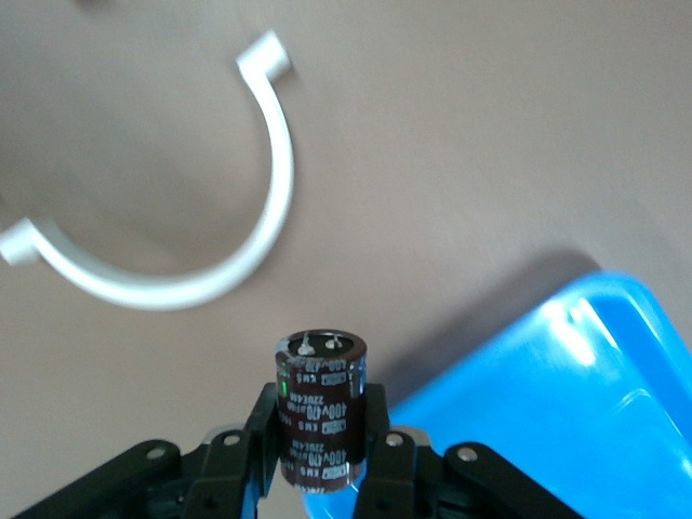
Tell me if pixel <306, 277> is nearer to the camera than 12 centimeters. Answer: Nope.
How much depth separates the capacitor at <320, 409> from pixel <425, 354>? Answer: 15.4 centimeters.
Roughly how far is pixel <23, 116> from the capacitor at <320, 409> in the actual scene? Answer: 25.1 centimeters.
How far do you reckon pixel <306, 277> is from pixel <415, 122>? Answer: 11.7 centimeters.
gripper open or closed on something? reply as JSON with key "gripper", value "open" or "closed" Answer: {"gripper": "closed"}
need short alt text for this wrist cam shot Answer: Gripper holding a capacitor near a blue plastic container
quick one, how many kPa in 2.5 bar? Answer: 2.5 bar is 250 kPa.
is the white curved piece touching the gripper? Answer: No, it's lying on the surface away from the gripper.
